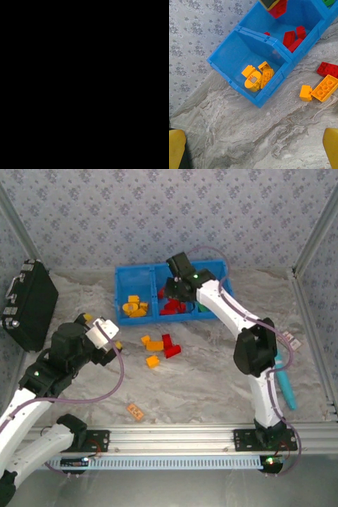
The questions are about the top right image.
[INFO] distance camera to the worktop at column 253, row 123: 15.8 inches
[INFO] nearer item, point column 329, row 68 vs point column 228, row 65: point column 329, row 68
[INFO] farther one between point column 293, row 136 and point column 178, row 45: point column 178, row 45
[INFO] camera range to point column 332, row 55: 14.6 inches
